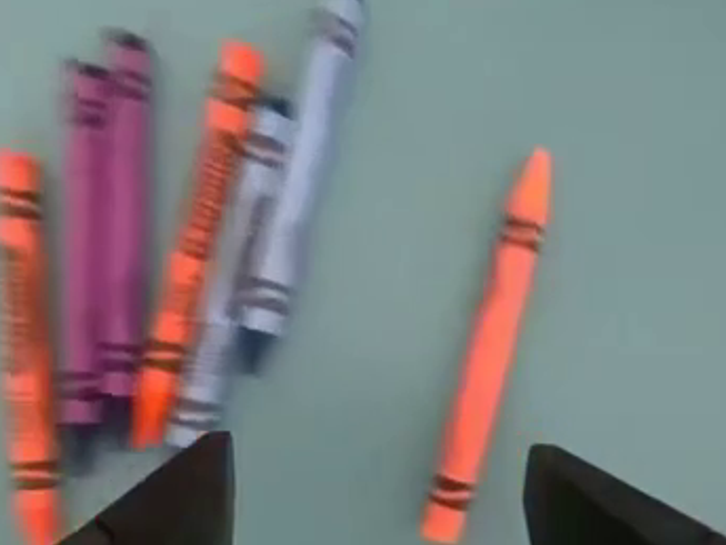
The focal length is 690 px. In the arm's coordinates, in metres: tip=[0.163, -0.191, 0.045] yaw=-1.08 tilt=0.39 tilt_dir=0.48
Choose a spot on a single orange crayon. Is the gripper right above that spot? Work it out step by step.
Single orange crayon: pixel (486, 355)
Where the gripper would land: (376, 450)
Gap right in the picture: about 0.021 m
Gap up in the picture: about 0.020 m
Picture right, in the arm's axes = (cos(yaw), sin(yaw)) = (cos(-1.08), sin(-1.08)) = (0.471, -0.882)
Picture up, in the arm's axes = (-sin(yaw), cos(yaw)) = (0.882, 0.471)
Move = gap right * picture right + gap up * picture up = 0.021 * (0.471, -0.882) + 0.020 * (0.882, 0.471) = (0.028, -0.009) m
Target = tip + move = (0.163, -0.191) + (0.028, -0.009) = (0.191, -0.200) m
Length of the move = sqrt(0.028^2 + (-0.009)^2) = 0.029 m
Lined up (within 0.02 m)? 0.029 >= 0.02, so no
